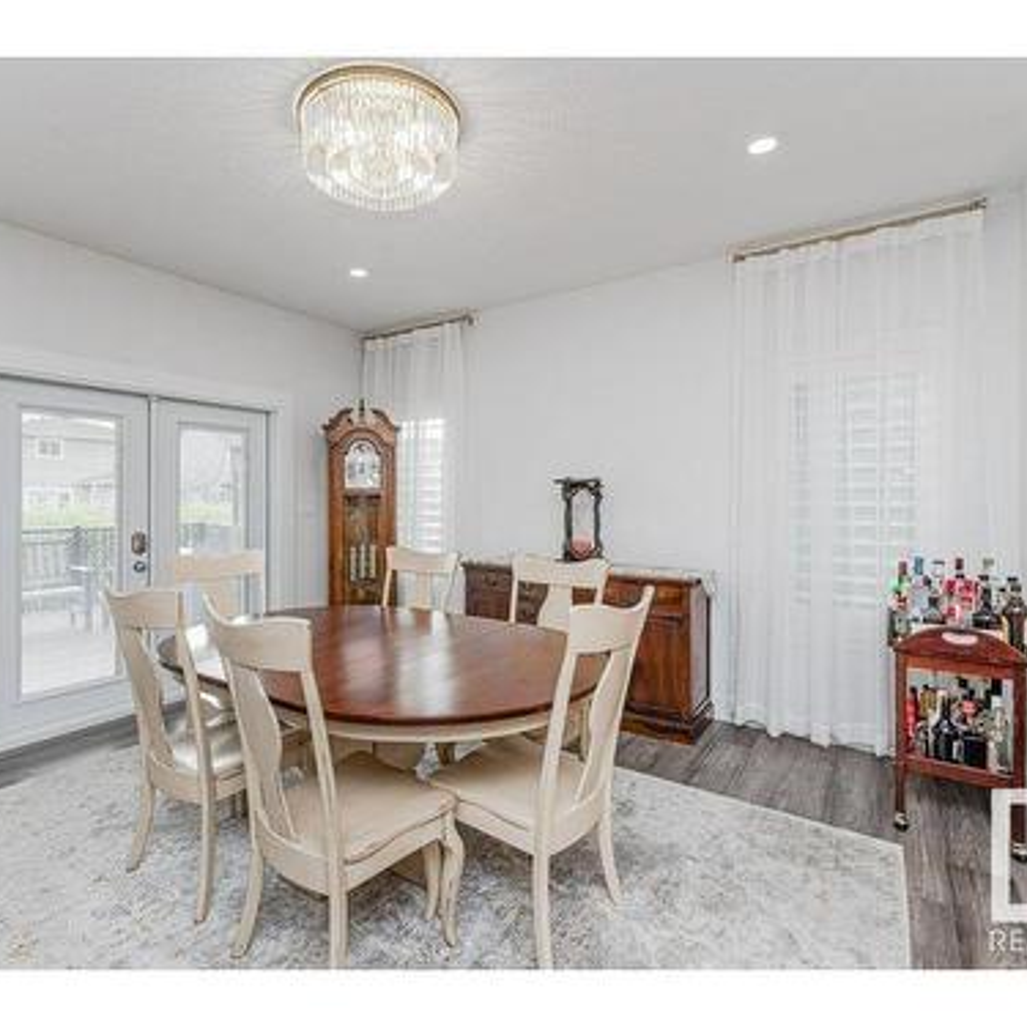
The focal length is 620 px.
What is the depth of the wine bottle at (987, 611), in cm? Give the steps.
Edges: (991, 586), (991, 634)
Actual size ≈ 19.7 cm
Size in pixels = 634 - 586 = 48 px
Depth = focal length * actual size / size in pixels = 620 * 19.7 / 48 = 254.5 cm
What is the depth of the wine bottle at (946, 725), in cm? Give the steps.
Edges: (945, 696), (946, 761)
Actual size ≈ 26.8 cm
Size in pixels = sqrt((946 - 945)^2 + (761 - 696)^2) = 65 px
Depth = focal length * actual size / size in pixels = 620 * 26.8 / 65 = 255.6 cm
